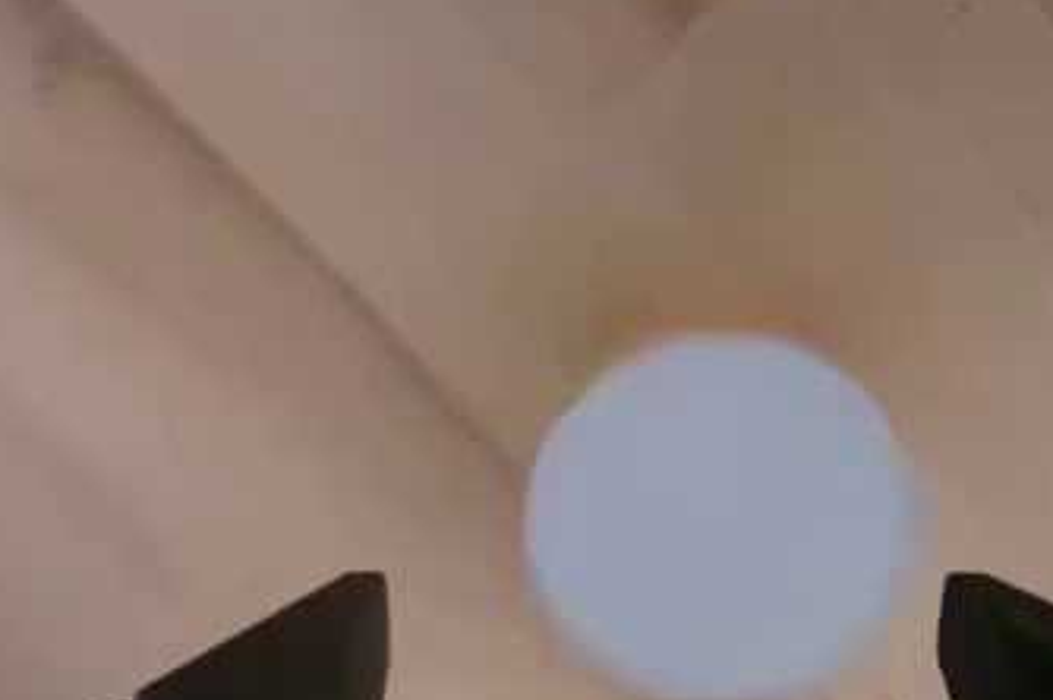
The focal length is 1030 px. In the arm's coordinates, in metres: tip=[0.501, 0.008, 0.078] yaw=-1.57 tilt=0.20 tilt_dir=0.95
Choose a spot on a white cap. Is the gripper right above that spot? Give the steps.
White cap: at (723, 518)
Going straight down, the gripper lands at: (682, 585)
Error right in the image ≈ 0.005 m
Error up in the image ≈ 0.008 m
Image right, in the arm's axes = (cos(yaw), sin(yaw)) = (cos(-1.57), sin(-1.57)) = (0.001, -1.000)
Image up, in the arm's axes = (-sin(yaw), cos(yaw)) = (1.000, 0.001)
Move = error right * image right + error up * image up = 0.005 * (0.001, -1.000) + 0.008 * (1.000, 0.001) = (0.008, -0.005) m
Goal = tip + move = (0.501, 0.008) + (0.008, -0.005) = (0.509, 0.003) m
Distance to move = sqrt(0.008^2 + (-0.005)^2) = 0.009 m
Lined up (within 0.02 m)? 0.009 < 0.02, so yes
